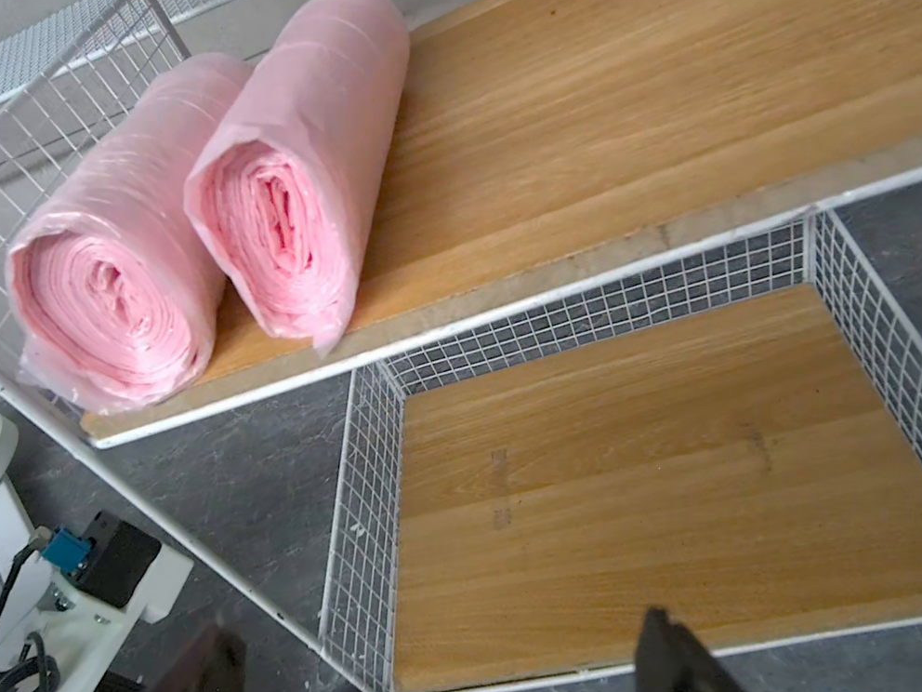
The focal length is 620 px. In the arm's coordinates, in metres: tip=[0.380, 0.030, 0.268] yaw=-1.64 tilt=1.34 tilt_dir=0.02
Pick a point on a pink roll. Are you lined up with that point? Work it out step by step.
Pink roll: at (283, 185)
Spot straight below the gripper: below the image
Gap right in the image ≈ -0.036 m
Gap up in the image ≈ 0.098 m
Image right, in the arm's axes = (cos(yaw), sin(yaw)) = (cos(-1.64), sin(-1.64)) = (-0.069, -0.998)
Image up, in the arm's axes = (-sin(yaw), cos(yaw)) = (0.998, -0.069)
Move = gap right · image right + gap up · image up = -0.036 · (-0.069, -0.998) + 0.098 · (0.998, -0.069) = (0.100, 0.029) m
Goal = tip + move = (0.380, 0.030) + (0.100, 0.029) = (0.480, 0.059) m
Distance to move = √(0.100² + 0.029²) = 0.104 m
Lined up (within 0.02 m)? 0.104 ≥ 0.02, so no
